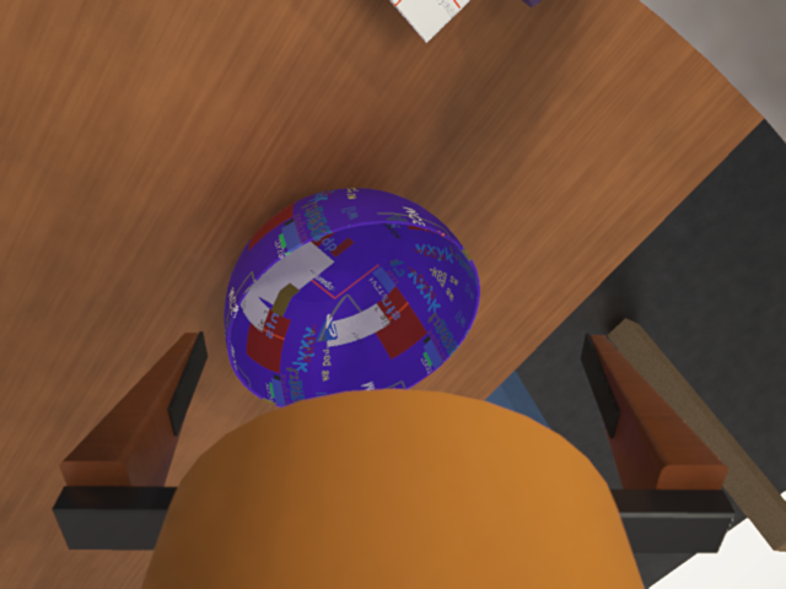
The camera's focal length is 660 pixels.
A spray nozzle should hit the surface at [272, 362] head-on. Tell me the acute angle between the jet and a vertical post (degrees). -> 73
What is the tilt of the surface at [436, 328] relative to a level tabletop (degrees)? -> 80
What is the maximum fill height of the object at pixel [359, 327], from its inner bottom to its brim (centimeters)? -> 9
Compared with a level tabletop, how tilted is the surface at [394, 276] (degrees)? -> 45
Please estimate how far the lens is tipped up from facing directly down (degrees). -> 46
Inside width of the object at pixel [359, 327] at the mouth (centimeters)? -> 18
